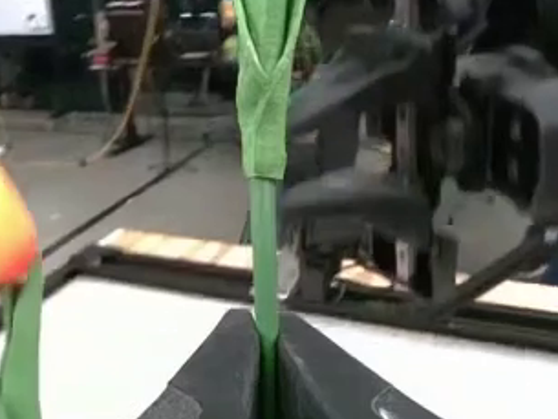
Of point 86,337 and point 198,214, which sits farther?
point 198,214

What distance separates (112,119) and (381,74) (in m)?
5.228

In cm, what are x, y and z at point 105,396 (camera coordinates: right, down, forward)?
(-18.2, 19.6, 59.7)

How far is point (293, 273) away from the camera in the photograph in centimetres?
78.8

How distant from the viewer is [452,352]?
2.307ft

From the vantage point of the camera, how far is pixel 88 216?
132.52 inches

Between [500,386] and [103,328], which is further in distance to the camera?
[103,328]

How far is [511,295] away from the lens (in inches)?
32.19

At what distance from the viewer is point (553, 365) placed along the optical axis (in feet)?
2.240

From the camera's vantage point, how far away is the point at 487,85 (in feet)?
0.968

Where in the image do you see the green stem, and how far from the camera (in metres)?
[262, 269], 0.099 metres

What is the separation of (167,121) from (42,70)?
1.287 metres

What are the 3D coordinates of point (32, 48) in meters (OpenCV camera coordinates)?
(-2.259, -1.474, 5.252)

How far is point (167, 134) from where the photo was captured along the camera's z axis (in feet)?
16.925

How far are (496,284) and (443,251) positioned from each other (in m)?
0.417

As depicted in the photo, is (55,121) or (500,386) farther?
(55,121)

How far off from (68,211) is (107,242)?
2663 millimetres

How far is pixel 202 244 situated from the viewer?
3.260 feet
